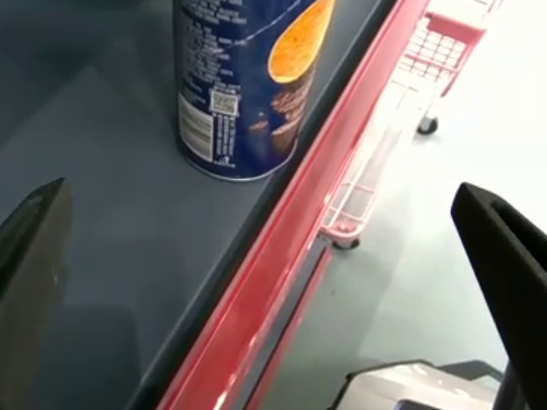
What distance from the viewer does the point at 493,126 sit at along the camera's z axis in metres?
1.656

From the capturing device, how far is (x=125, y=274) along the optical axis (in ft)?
0.729

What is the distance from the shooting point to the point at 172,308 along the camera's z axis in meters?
0.215

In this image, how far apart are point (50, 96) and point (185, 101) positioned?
100mm

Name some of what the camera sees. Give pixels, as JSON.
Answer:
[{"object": "pink wire cart", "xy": [427, 63]}]

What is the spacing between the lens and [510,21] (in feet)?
6.438

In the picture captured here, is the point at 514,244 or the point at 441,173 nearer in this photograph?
the point at 514,244

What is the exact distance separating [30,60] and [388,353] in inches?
42.99

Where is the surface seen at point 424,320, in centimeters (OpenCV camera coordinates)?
(37.2, 28.9, 125.6)

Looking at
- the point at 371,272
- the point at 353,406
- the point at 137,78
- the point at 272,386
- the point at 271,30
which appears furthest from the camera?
the point at 371,272

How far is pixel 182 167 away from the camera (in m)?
0.258

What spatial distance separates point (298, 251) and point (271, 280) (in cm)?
2.8

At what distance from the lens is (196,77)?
0.212m

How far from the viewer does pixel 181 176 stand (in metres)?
0.255

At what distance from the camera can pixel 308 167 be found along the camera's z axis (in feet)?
0.897

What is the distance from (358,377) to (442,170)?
0.831 m

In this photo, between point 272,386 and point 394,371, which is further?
point 272,386

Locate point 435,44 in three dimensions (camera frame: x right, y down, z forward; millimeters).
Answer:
(253, -254, 815)
